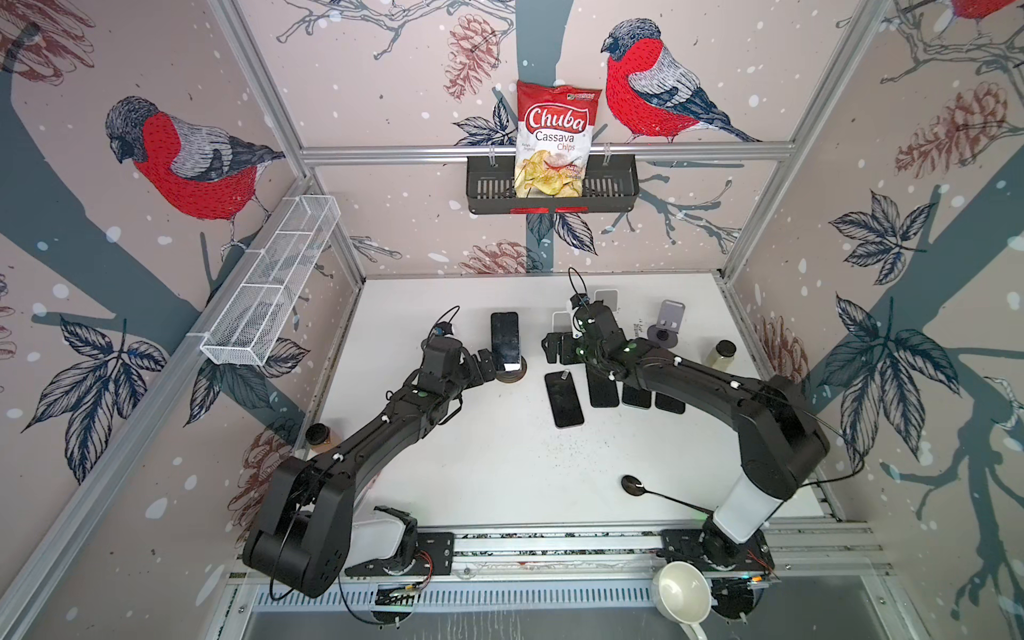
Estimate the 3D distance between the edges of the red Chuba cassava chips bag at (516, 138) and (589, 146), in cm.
16.4
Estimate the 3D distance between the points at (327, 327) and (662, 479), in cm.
99.5
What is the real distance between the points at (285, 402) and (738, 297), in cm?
131.4
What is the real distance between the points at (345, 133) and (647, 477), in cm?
105.0
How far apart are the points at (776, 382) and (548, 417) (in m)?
0.534
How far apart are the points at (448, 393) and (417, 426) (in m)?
0.116
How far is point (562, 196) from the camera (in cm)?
89.1
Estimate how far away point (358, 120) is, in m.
0.911
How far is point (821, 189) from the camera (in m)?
1.010
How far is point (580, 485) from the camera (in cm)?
83.1
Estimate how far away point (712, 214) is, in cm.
111.1
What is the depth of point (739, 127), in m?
0.927
